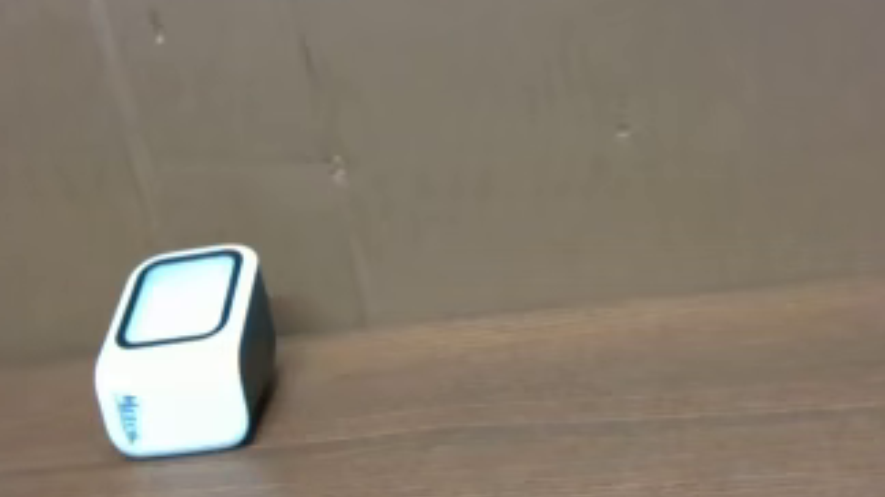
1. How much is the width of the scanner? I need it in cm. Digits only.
10.7
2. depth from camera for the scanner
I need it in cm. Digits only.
51.7
